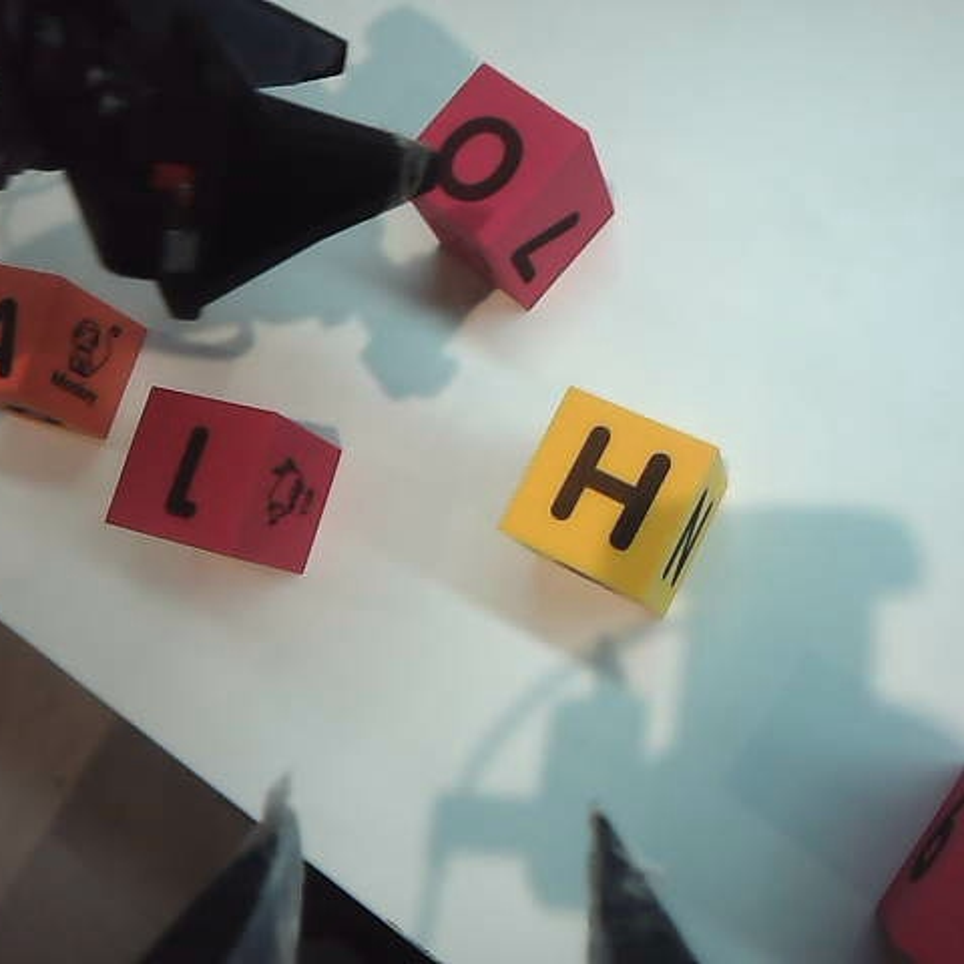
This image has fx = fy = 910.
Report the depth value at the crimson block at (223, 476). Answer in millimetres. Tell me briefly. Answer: 304 millimeters.
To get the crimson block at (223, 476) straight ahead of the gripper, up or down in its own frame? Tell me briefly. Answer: The gripper should go down.
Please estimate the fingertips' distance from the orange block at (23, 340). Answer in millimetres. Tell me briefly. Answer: Estimated at 315 millimeters.
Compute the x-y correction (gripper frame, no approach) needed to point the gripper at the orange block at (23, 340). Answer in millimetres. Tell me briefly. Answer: Go 183 millimeters to the left and 52 millimeters down.
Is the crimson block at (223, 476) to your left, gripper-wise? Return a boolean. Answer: true
